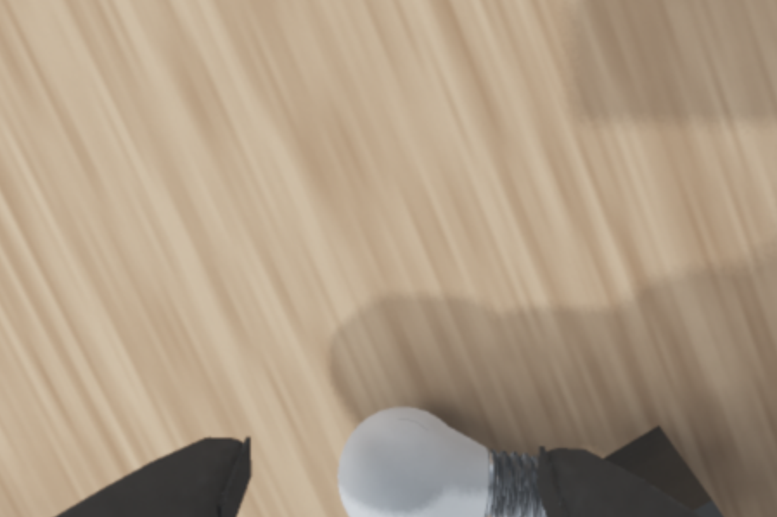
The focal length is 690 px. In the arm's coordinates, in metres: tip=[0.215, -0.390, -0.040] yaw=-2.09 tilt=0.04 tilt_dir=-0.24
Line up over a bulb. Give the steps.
Bulb: pixel (431, 479)
Spot straight below the gripper: (399, 357)
Offset right in the image ≈ 0.007 m
Offset up in the image ≈ -0.014 m
Image right, in the arm's axes = (cos(yaw), sin(yaw)) = (cos(-2.09), sin(-2.09)) = (-0.496, -0.868)
Image up, in the arm's axes = (-sin(yaw), cos(yaw)) = (0.868, -0.496)
Move = offset right · image right + offset up · image up = 0.007 · (-0.496, -0.868) + (-0.014) · (0.868, -0.496) = (-0.016, 0.001) m
New position = tip + move = (0.215, -0.390) + (-0.016, 0.001) = (0.199, -0.389) m
Distance to move = √((-0.016)² + 0.001²) = 0.016 m
Already lined up (within 0.02 m)? 0.016 < 0.02, so yes
